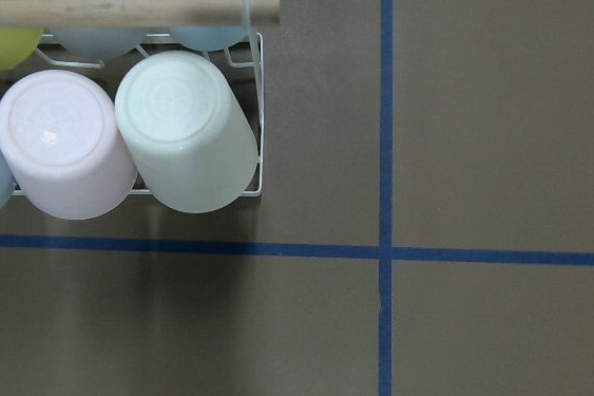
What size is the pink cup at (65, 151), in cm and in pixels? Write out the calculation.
Real size ≈ 8.6 cm
Edges: (37, 72), (89, 217)
Size in the image = √((89 - 37)² + (217 - 72)²) = 154 px
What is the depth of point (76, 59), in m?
0.404
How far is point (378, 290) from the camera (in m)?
0.375
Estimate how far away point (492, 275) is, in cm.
37.5
